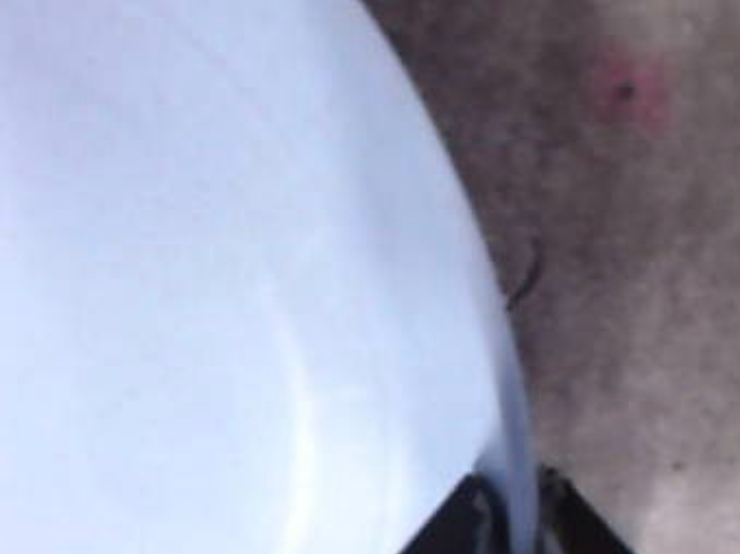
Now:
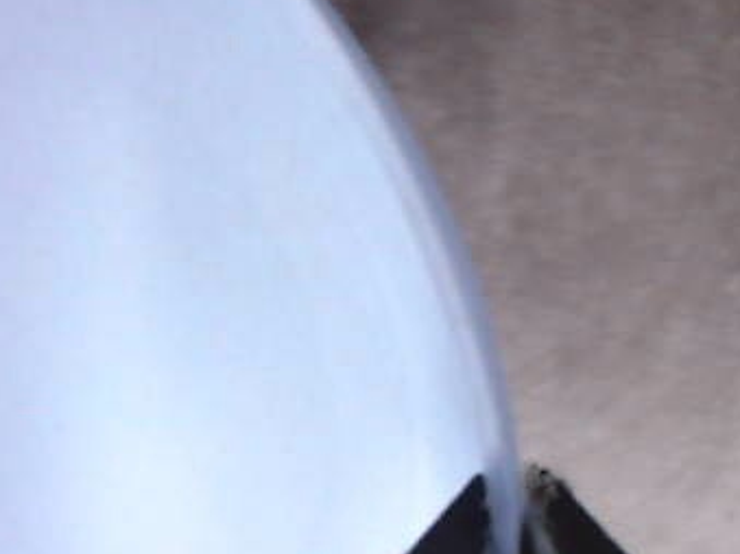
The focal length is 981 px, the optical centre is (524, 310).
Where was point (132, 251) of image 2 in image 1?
out of view
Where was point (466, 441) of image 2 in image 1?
moved
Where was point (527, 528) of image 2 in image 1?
on the gripper
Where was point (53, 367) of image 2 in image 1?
out of view
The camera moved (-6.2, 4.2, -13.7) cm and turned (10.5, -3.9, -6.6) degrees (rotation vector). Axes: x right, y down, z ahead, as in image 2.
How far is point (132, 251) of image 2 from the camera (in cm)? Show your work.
Same point in image 1: out of view, so can't triangulate
Depth by eye ≈ 15.2 cm
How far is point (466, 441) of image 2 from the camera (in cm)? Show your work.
Same point in image 1: it moved, so can't triangulate
Depth by eye ≈ 13.6 cm
